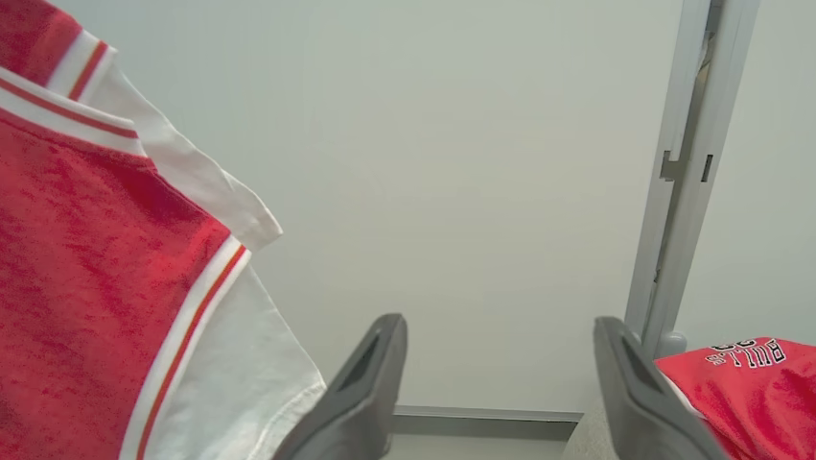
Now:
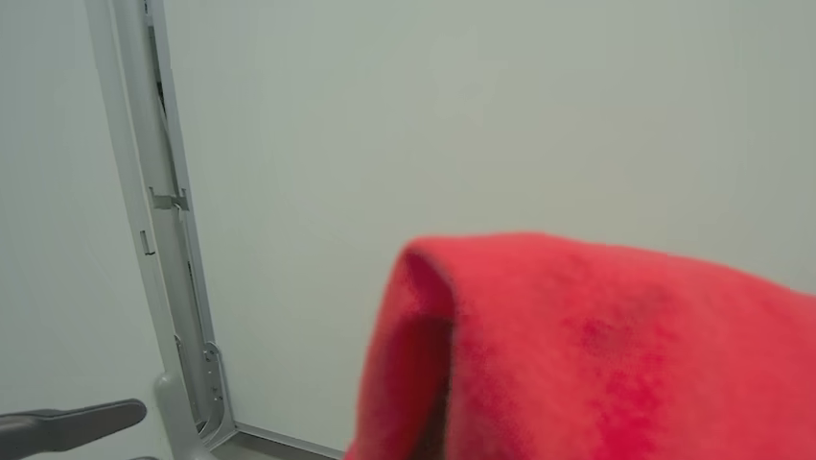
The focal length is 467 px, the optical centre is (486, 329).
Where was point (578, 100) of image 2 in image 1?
out of view
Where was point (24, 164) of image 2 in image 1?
out of view
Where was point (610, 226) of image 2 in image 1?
[411, 126]
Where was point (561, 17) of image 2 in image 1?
out of view
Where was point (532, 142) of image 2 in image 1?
[323, 44]
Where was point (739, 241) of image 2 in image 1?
[523, 133]
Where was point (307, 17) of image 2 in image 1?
out of view
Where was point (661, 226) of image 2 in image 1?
[456, 123]
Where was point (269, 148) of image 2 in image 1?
hidden
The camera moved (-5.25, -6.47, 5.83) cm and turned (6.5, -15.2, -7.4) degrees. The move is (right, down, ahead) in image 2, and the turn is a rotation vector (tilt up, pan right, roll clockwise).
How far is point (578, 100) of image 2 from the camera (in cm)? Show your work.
In image 1: out of view, so can't triangulate
Estimated depth ≈ 51.6 cm
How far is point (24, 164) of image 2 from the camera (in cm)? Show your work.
In image 1: out of view, so can't triangulate
Estimated depth ≈ 50.2 cm
